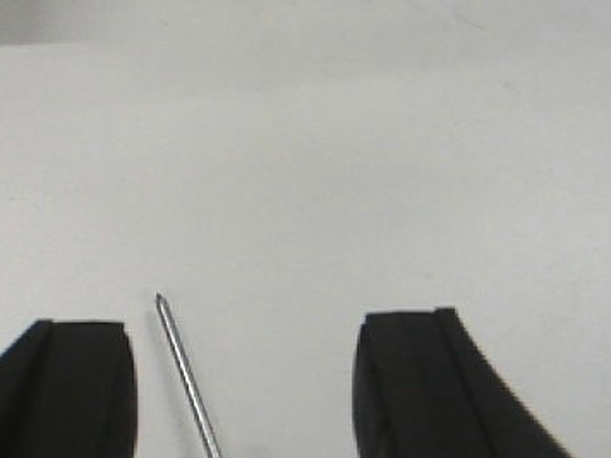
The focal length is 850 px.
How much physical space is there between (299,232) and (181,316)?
0.259ft

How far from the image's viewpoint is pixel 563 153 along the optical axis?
49.9 centimetres

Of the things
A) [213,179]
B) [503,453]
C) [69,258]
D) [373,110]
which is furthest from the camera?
[373,110]

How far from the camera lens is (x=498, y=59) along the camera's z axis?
54.3 centimetres

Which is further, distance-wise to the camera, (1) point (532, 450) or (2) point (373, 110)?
(2) point (373, 110)

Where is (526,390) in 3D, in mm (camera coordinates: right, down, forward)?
(100, 73, 408)

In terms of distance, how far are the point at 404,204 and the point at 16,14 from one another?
28.1 centimetres

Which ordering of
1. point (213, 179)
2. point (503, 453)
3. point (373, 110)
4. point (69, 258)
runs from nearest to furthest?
point (503, 453), point (69, 258), point (213, 179), point (373, 110)

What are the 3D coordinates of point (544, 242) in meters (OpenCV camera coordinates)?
(0.125, 0.007, 0.460)

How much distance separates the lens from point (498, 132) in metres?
0.504

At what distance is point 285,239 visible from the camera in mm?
447

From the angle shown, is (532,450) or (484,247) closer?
(532,450)

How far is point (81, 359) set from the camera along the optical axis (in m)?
0.099

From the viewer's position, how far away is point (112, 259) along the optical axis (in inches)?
16.93

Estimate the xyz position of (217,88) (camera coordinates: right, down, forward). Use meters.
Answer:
(-0.054, -0.086, 0.509)

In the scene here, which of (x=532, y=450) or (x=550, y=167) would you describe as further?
(x=550, y=167)

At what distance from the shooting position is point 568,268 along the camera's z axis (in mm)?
451

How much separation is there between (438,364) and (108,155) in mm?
396

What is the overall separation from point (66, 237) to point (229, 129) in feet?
0.378

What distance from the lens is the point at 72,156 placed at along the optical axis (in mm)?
467

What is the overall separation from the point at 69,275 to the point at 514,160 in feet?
0.837

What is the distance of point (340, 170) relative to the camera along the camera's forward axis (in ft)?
1.569

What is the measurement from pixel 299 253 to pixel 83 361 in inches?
13.57
